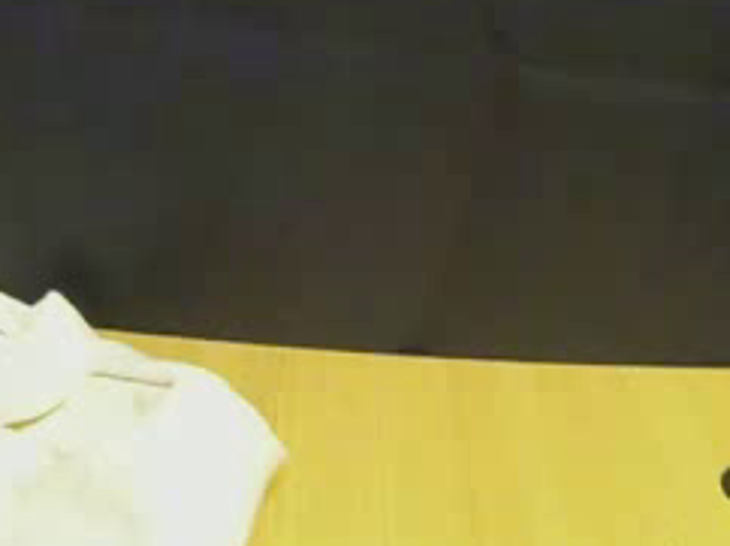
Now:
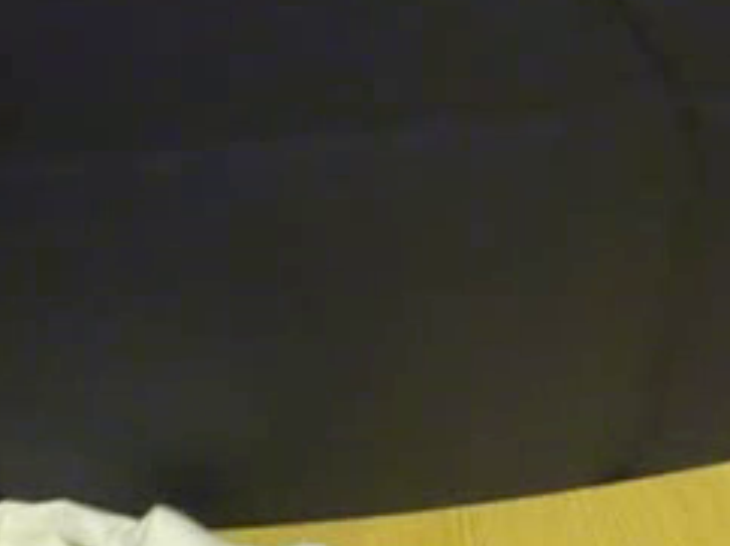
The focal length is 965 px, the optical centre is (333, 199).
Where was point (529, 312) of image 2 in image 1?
[359, 197]
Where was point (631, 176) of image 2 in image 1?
[457, 110]
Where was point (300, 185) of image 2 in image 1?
[214, 66]
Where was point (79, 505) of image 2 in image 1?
out of view
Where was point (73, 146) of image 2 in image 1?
[61, 6]
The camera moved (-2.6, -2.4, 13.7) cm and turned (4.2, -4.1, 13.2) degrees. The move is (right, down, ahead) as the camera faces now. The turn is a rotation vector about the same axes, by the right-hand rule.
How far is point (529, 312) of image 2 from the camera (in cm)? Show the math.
In image 1: (359, 197)
Lens distortion: too large to triangulate
Estimated depth ≈ 40.1 cm
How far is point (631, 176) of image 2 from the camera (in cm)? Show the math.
In image 1: (457, 110)
Lens distortion: too large to triangulate
Estimated depth ≈ 37.1 cm
